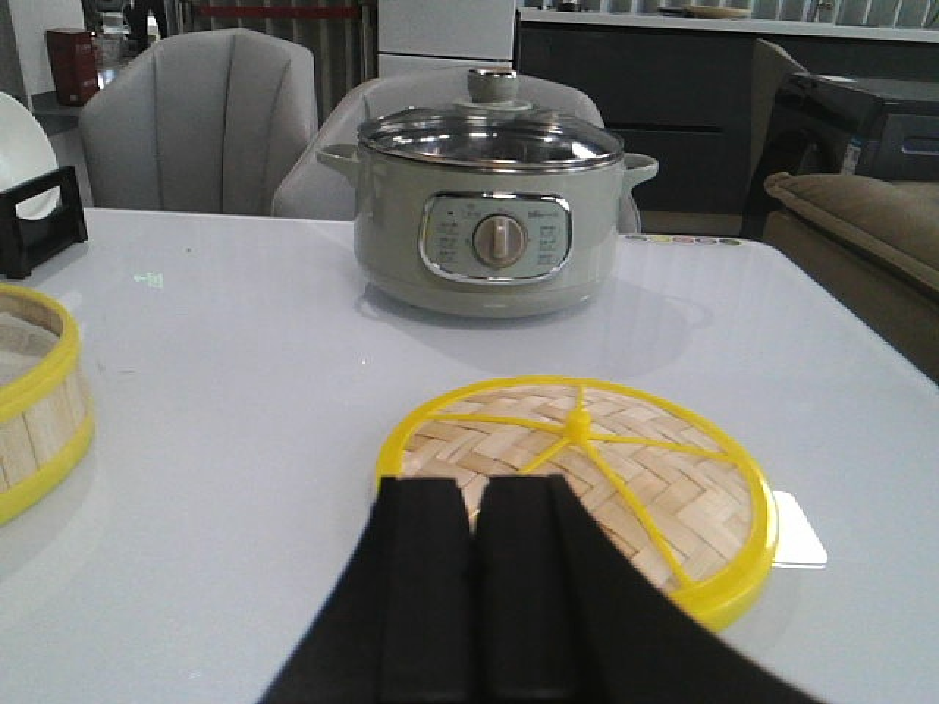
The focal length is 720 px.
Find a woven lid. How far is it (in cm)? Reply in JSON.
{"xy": [680, 497], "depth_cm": 37.2}
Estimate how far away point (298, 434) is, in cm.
46.0
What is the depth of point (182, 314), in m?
0.615
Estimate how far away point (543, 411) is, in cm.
43.2
